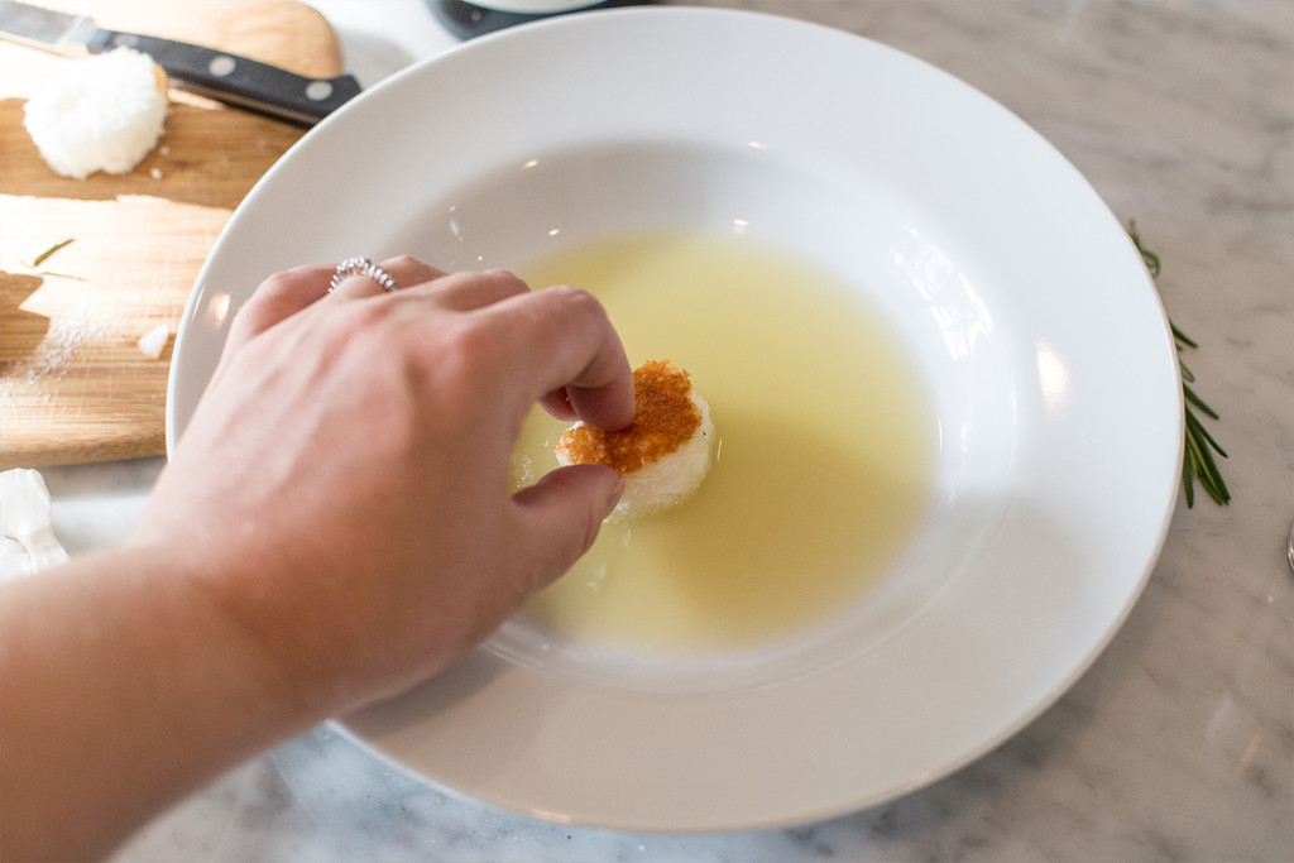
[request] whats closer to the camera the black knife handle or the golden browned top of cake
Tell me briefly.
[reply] The closer one is the golden browned top of cake.
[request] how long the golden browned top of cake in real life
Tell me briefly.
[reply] My estimate is 3.9 centimeters.
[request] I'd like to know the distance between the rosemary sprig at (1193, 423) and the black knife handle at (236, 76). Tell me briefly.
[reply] Close to 31.3 centimeters.
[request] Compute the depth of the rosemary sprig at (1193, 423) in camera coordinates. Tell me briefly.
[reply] I'd say 31.0 centimeters.
